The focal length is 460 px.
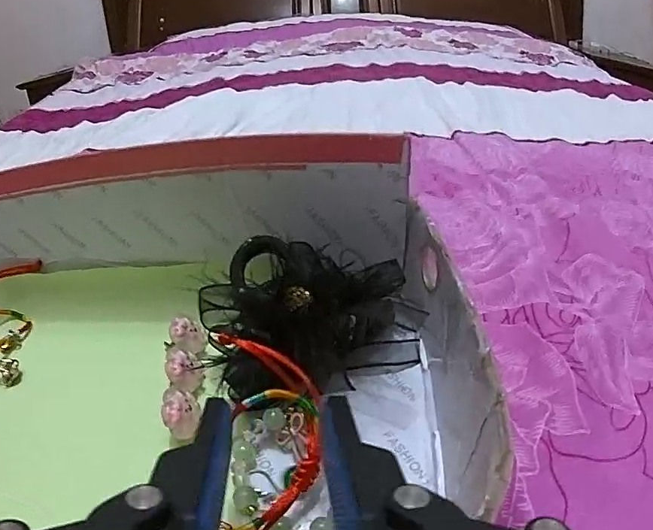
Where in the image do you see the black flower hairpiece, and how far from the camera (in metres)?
[311,307], 0.160 metres

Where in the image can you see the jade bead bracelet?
(252,477)

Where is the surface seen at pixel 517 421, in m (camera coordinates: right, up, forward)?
(0.068, -0.053, 0.145)

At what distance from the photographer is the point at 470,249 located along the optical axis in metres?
0.244

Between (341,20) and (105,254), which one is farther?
(341,20)

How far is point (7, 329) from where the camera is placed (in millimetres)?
210

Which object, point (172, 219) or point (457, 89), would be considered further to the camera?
point (457, 89)

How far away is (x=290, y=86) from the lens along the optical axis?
26.60 inches

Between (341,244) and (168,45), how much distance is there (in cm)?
140.2

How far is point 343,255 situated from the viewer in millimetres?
204

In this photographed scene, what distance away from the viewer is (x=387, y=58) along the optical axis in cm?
87.4

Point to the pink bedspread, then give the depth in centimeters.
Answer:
[647, 299], 20.1 centimeters

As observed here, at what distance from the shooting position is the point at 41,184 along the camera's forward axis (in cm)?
18.9

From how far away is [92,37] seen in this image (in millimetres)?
1702

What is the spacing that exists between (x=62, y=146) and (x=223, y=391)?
564mm

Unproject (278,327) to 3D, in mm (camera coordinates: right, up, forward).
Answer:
(-16, -21, 156)

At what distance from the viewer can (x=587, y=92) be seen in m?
0.705

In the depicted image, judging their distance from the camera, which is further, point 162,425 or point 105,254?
point 105,254

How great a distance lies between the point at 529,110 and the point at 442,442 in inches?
20.99

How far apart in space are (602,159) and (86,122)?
75.8cm
